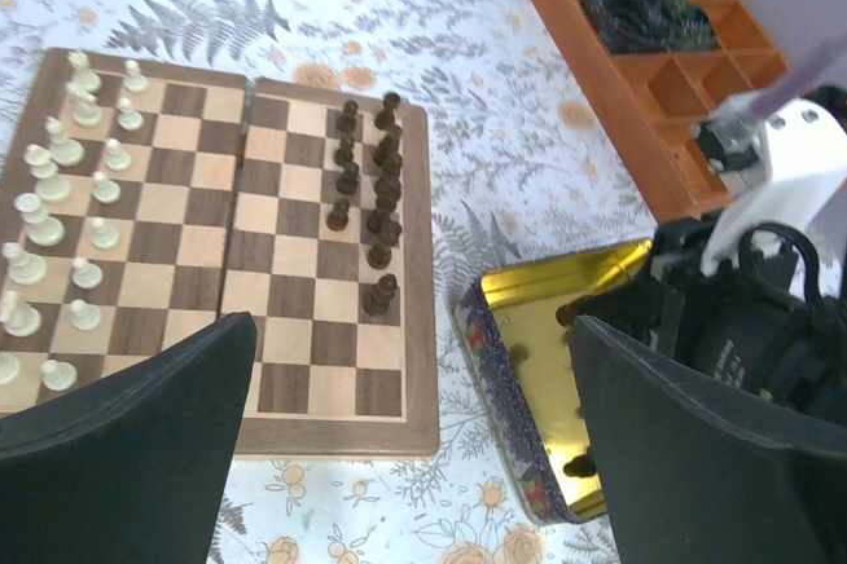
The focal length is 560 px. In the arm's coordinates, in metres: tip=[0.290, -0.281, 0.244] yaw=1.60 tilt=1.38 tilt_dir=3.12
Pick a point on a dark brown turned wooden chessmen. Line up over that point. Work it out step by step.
Dark brown turned wooden chessmen: at (381, 292)
Going straight down, the gripper lands at: (319, 459)
Gap right in the picture ≈ 0.027 m
Gap up in the picture ≈ 0.098 m
Picture right, in the arm's axes = (cos(yaw), sin(yaw)) = (cos(1.60), sin(1.60)) = (-0.029, 1.000)
Picture up, in the arm's axes = (-sin(yaw), cos(yaw)) = (-1.000, -0.029)
Move = gap right * picture right + gap up * picture up = 0.027 * (-0.029, 1.000) + 0.098 * (-1.000, -0.029) = (-0.099, 0.024) m
New position = tip + move = (0.290, -0.281) + (-0.099, 0.024) = (0.191, -0.257) m
Distance to move = sqrt((-0.099)^2 + 0.024^2) = 0.102 m
Lined up before moving (within 0.02 m)? 0.102 >= 0.02, so no
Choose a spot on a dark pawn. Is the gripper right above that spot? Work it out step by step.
Dark pawn: at (338, 215)
Going straight down, the gripper lands at: (319, 459)
Gap right in the picture ≈ -0.003 m
Gap up in the picture ≈ 0.158 m
Picture right, in the arm's axes = (cos(yaw), sin(yaw)) = (cos(1.60), sin(1.60)) = (-0.029, 1.000)
Picture up, in the arm's axes = (-sin(yaw), cos(yaw)) = (-1.000, -0.029)
Move = gap right * picture right + gap up * picture up = -0.003 * (-0.029, 1.000) + 0.158 * (-1.000, -0.029) = (-0.158, -0.008) m
New position = tip + move = (0.290, -0.281) + (-0.158, -0.008) = (0.132, -0.289) m
Distance to move = sqrt((-0.158)^2 + (-0.008)^2) = 0.158 m
Lined up (within 0.02 m)? 0.158 >= 0.02, so no
